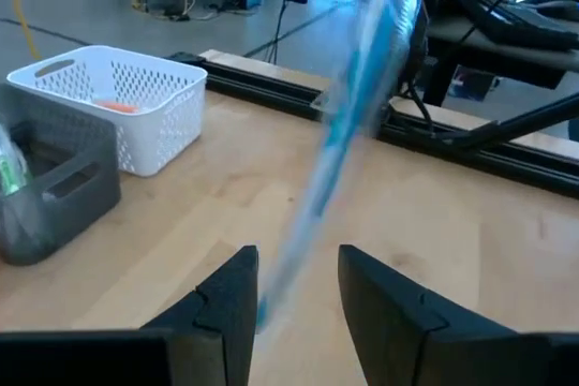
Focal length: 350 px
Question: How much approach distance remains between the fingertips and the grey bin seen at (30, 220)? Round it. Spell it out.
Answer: Fifteen centimetres

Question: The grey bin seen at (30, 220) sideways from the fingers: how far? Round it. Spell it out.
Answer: Left: twenty centimetres

